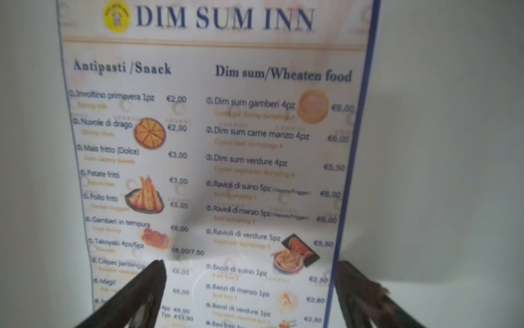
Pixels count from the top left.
Compute the lateral displacement of the DIM SUM INN menu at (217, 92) from the center of the fingertips. Give it in millimeters.

left 16 millimeters

Quick check: fingertips to the DIM SUM INN menu, along the approach axis, how far in millimeters?

22 millimeters

